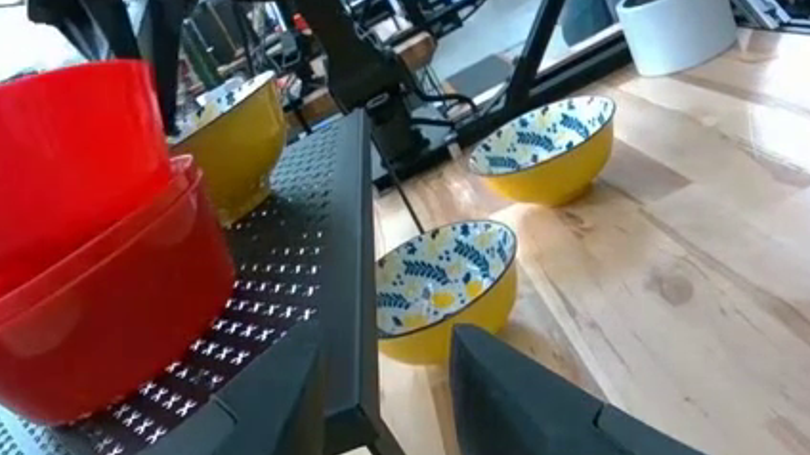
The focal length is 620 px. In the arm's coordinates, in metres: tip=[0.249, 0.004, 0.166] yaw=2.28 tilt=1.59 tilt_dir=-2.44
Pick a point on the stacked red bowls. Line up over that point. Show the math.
Stacked red bowls: pixel (39, 243)
Where the gripper would land: below the picture
Offset right in the picture ≈ -0.090 m
Offset up in the picture ≈ 0.076 m
Picture right, in the arm's axes = (cos(yaw), sin(yaw)) = (cos(2.28), sin(2.28)) = (-0.651, 0.759)
Picture up, in the arm's axes = (-sin(yaw), cos(yaw)) = (-0.759, -0.651)
Move = offset right × picture right + offset up × picture up = -0.090 × (-0.651, 0.759) + 0.076 × (-0.759, -0.651) = (0.001, -0.118) m
New position = tip + move = (0.249, 0.004) + (0.001, -0.118) = (0.250, -0.114) m
Length of the move = √(0.001² + (-0.118)²) = 0.118 m
Lined up already (within 0.02 m)? 0.118 ≥ 0.02, so no
